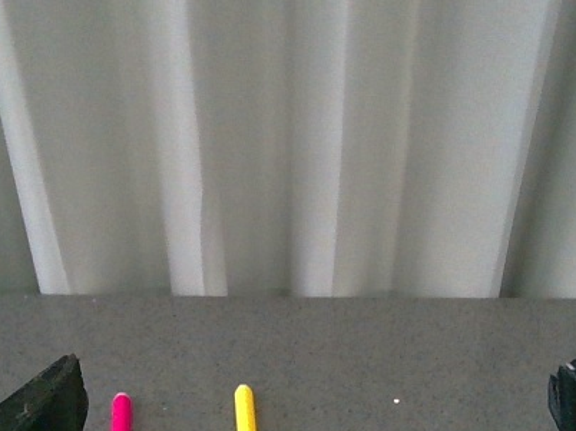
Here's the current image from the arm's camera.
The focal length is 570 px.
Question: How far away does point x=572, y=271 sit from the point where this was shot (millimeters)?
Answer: The depth is 650 mm.

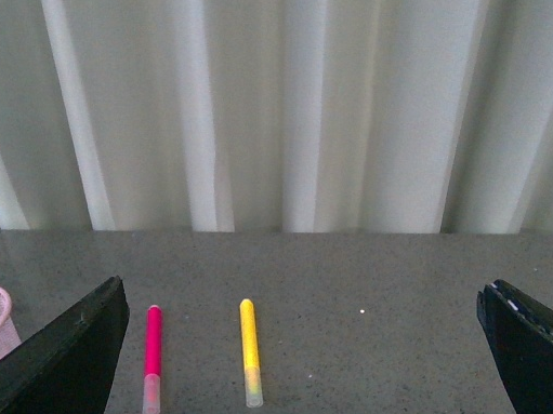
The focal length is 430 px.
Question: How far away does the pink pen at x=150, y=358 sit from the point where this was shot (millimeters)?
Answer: The depth is 428 mm.

